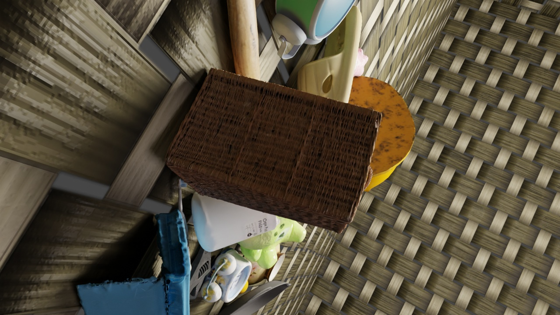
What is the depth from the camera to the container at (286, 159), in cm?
43.2
